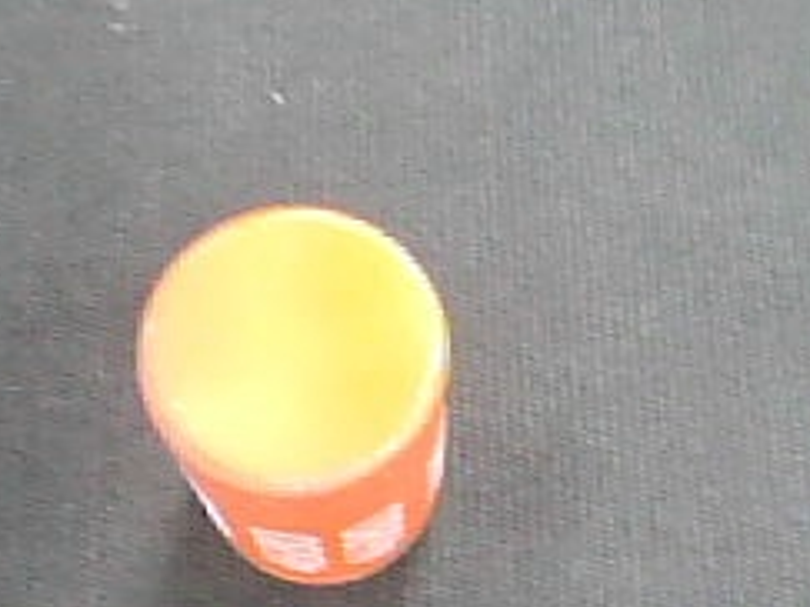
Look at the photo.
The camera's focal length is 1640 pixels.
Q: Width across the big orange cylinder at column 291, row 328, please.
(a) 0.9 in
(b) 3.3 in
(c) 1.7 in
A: c
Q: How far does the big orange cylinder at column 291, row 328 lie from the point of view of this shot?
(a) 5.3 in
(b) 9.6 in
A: b
